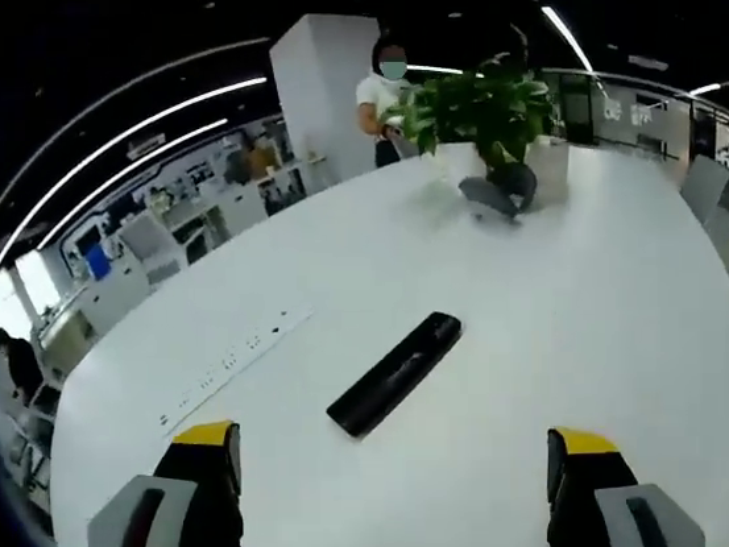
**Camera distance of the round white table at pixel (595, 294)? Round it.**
~24 cm.

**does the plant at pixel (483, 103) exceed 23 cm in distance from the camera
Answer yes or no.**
Yes.

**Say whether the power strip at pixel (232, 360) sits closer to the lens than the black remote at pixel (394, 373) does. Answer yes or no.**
No.

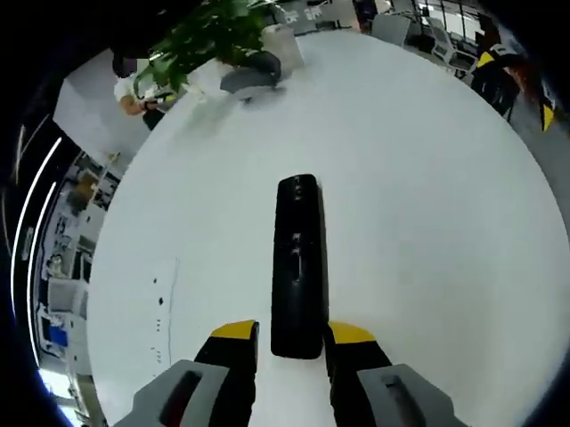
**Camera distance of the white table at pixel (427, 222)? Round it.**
~13 cm.

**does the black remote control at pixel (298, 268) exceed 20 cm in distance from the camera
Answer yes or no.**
No.

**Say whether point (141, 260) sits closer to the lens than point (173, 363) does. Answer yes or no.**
No.

